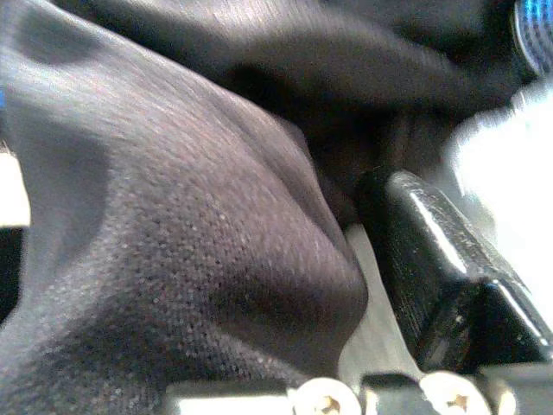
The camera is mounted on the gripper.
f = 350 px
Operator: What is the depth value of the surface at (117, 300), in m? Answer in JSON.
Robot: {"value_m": 0.054}
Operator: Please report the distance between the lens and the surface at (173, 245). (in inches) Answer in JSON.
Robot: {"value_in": 2.2}
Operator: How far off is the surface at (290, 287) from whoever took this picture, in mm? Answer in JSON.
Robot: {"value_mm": 61}
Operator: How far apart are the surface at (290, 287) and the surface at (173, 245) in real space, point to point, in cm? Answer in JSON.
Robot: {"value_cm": 2.1}
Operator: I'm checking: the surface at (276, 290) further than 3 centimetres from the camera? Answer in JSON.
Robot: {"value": true}
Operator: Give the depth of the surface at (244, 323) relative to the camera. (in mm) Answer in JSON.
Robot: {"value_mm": 60}
